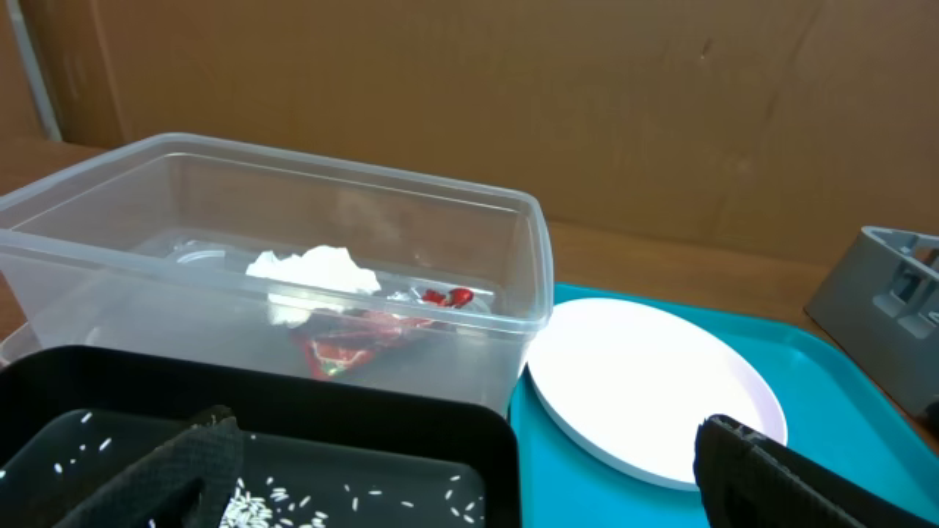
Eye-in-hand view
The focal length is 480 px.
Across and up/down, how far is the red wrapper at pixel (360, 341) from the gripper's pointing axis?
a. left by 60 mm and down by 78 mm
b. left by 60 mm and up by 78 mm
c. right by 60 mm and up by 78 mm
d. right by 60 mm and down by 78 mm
a

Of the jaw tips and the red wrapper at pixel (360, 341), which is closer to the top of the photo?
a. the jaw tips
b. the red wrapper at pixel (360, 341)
b

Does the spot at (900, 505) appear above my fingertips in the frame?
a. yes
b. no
b

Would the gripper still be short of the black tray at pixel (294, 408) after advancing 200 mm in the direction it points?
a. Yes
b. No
b

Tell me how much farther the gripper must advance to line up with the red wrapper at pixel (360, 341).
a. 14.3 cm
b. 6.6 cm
a

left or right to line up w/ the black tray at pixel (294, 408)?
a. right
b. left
b

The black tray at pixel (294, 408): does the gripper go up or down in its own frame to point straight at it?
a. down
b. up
a

